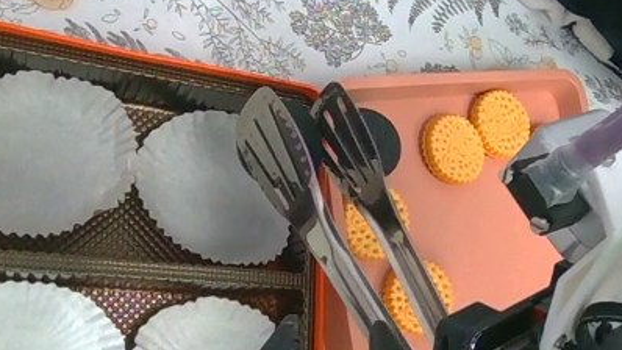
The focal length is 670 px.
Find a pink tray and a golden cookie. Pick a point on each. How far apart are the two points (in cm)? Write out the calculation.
Pink tray: pixel (468, 219), depth ≈ 46.0 cm
Golden cookie: pixel (449, 138), depth ≈ 44.6 cm
Difference in the image plane ≈ 5.5 cm
Depth difference = 46.0 - 44.6 = 1.4 cm
Distance = √(difference in the image plane² + depth difference²) = √(5.5² + 1.4²) = 5.7 cm
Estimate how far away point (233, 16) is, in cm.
41.6
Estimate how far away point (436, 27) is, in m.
0.491
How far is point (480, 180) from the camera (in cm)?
46.9
